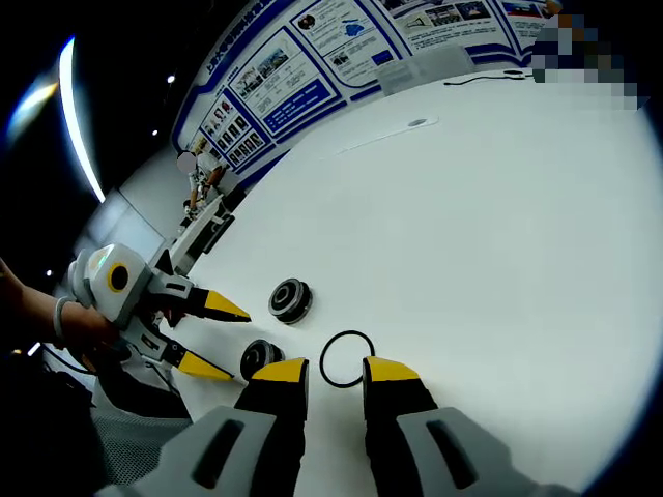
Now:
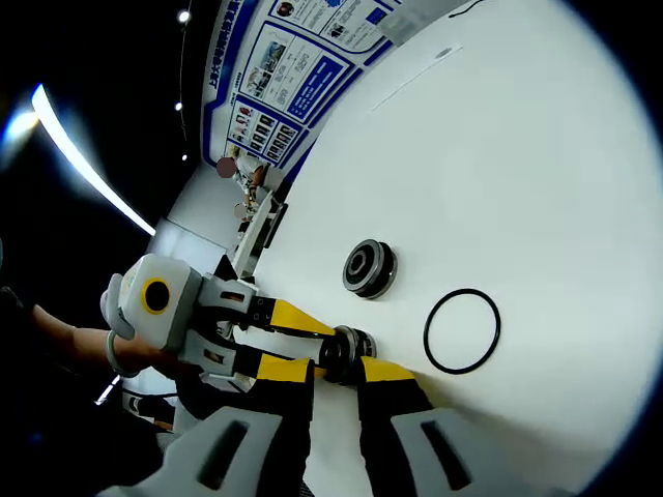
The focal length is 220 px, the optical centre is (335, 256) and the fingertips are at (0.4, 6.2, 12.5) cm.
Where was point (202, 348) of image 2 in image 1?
[141, 332]
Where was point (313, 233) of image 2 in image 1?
[251, 255]
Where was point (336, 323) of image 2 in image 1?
[257, 336]
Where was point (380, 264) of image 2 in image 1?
[299, 299]
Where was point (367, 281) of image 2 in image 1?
[286, 310]
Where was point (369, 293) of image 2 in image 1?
[286, 319]
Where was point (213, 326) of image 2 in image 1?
[151, 318]
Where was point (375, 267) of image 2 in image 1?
[294, 301]
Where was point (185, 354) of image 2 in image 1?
[126, 334]
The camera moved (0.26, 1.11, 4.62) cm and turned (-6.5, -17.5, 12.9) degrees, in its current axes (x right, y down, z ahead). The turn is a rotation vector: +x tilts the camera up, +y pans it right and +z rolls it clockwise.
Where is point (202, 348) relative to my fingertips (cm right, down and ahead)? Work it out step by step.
Match in image 1: (141, 332)
Lens distortion: too large to triangulate
Depth by eye ~ 13.7 cm
Right of the camera ~ -10.3 cm
Down from the camera ~ 7.2 cm
Offset = (right, down, depth) - fingertips = (-10.3, 7.2, 13.7) - (0.4, 6.2, 12.5) = (-10.7, 1.0, 1.2) cm
Would the fingertips close on that exact spot? no
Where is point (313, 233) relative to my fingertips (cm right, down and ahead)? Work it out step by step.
Match in image 1: (251, 255)
Lens distortion: small
Without the rotation = (251, 255) rotated by (6.5, 17.5, -12.9) degrees = (320, 241)
Disparity in y = 241 - 233 = 8 px, too small to triangulate
Depth by eye ~ 34.2 cm
Right of the camera = (x - centre x) * depth / focal length = (313 - 335) * 34.2 / 220 = -3.4 cm
Down from the camera = (y - centre y) * depth / focal length = (233 - 256) * 34.2 / 220 = -3.6 cm
Offset = (right, down, depth) - fingertips = (-3.4, -3.6, 34.2) - (0.4, 6.2, 12.5) = (-3.8, -9.8, 21.7) cm
Would the fingertips close on that exact spot? no
